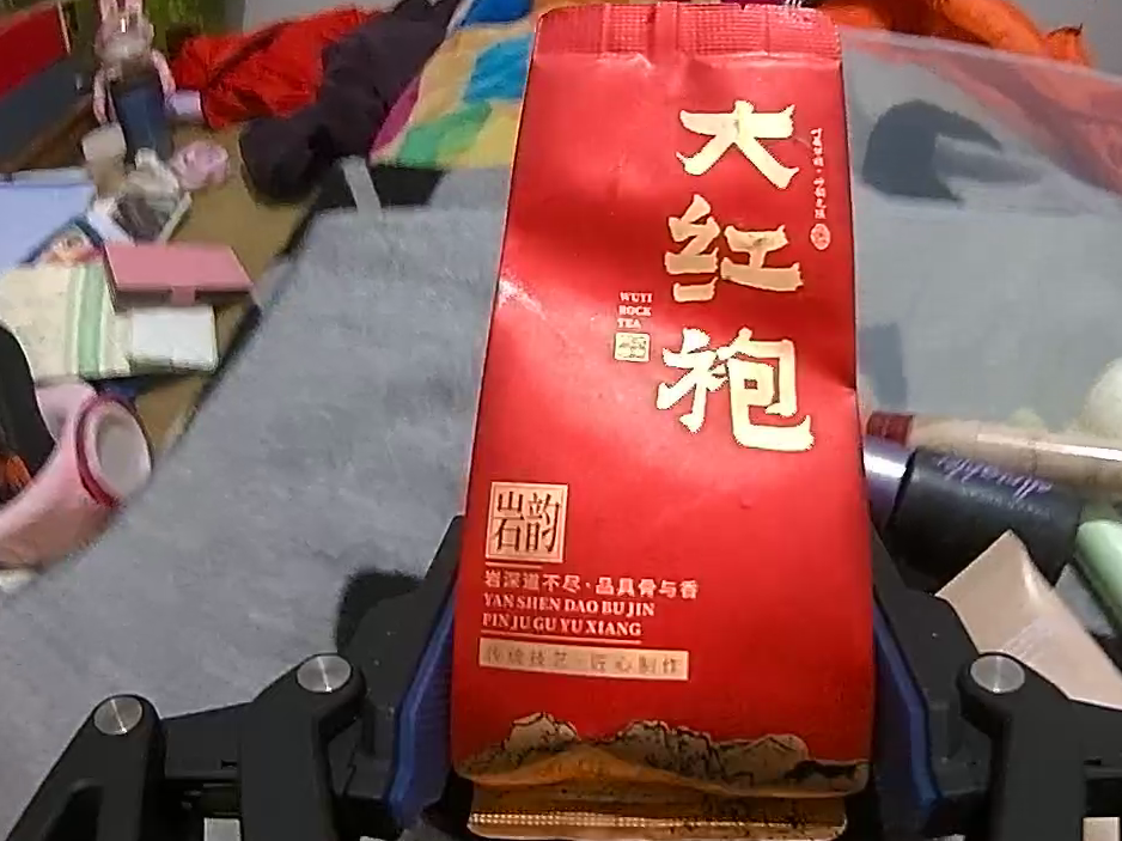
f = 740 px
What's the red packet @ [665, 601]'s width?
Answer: ~5.2 cm.
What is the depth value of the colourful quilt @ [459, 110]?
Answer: ~62.0 cm.
